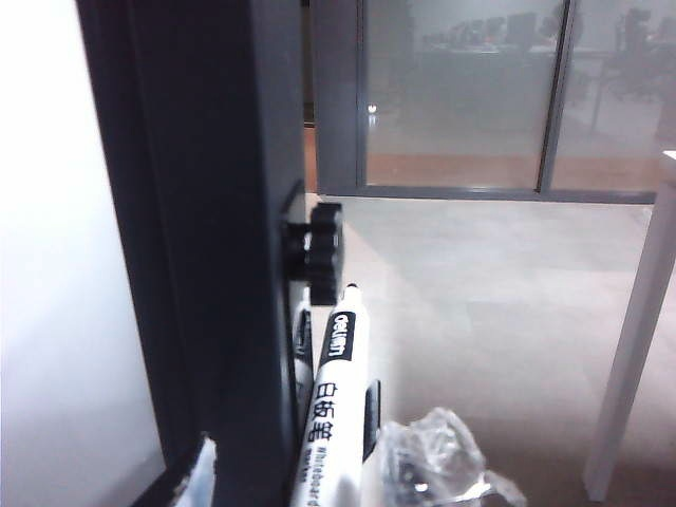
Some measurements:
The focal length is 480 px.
**In this image, is the marker pen at column 338, row 407 less than 50 mm from the tips of the fingers? Answer yes or no.**
Yes

**How far forward is the black knob at column 320, row 254, measured from the fingertips along where the gripper points (millimetres)? Leave out the unit.**
16

**In which direction and by how much should the end effector translate sideways to align with the black knob at column 320, row 254 (millimetres)? Leave out the unit. Count right as positive.**
4

